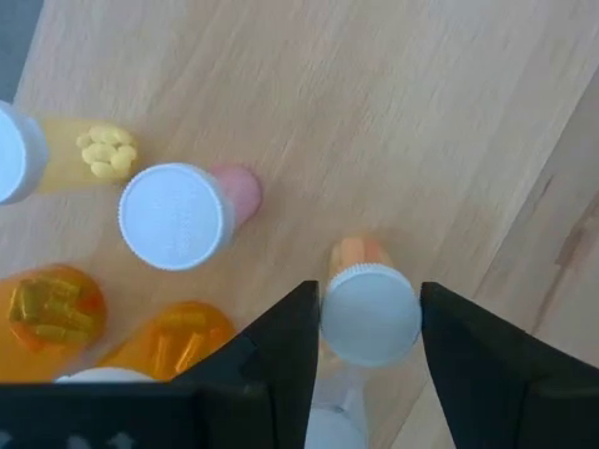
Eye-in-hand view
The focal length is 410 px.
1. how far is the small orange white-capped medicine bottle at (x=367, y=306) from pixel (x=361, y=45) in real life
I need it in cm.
about 9.9 cm
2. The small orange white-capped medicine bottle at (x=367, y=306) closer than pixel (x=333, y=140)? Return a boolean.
true
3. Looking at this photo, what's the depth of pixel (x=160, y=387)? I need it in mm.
about 36 mm
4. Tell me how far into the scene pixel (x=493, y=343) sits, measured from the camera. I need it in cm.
about 6.7 cm
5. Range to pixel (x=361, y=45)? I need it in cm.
about 14.7 cm
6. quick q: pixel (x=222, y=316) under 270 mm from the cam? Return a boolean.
true
